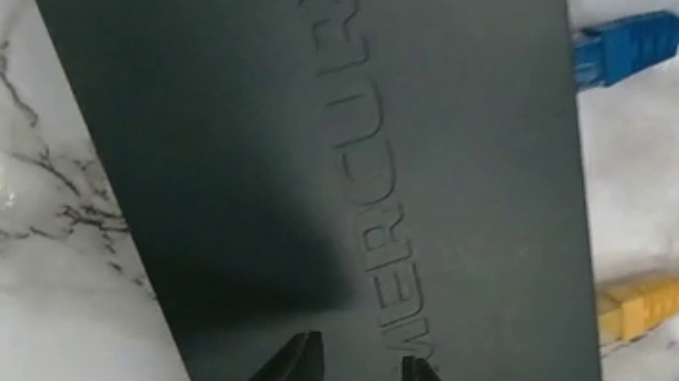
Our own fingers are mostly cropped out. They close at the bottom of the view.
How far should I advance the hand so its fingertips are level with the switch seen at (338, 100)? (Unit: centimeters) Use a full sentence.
The remaining forward travel before the fingers are even with the switch seen at (338, 100) is 4.0 cm.
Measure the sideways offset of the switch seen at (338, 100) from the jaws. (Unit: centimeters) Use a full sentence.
The TCP must translate sideways to align with the switch seen at (338, 100), by 0.2 cm to the left.
